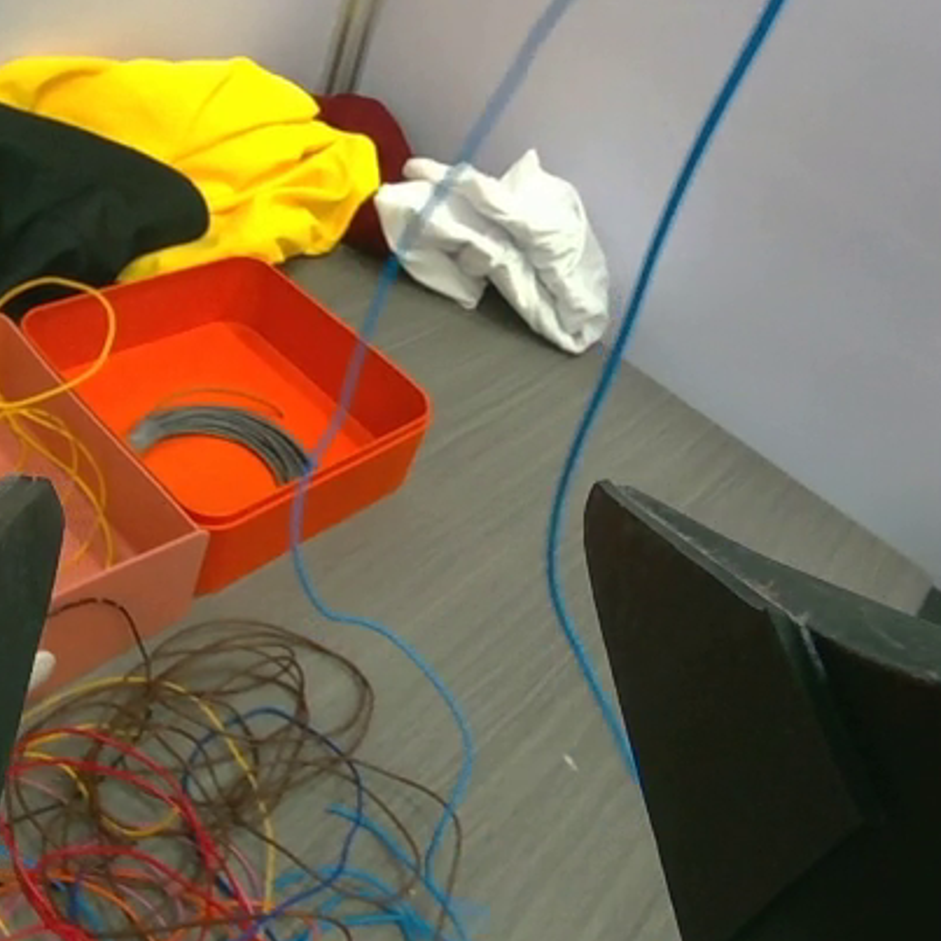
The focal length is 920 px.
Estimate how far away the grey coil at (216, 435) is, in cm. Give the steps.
True span ≈ 10.1 cm
Edges: (140, 418), (306, 456)
Apparent span = √((306 − 140)² + (456 − 418)²) = 170 px
Depth = focal length × true span ÷ apparent span = 920 × 10.1 ÷ 170 = 54.7 cm
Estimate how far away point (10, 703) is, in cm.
12.9
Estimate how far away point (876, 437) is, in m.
0.694
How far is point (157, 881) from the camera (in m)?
0.355
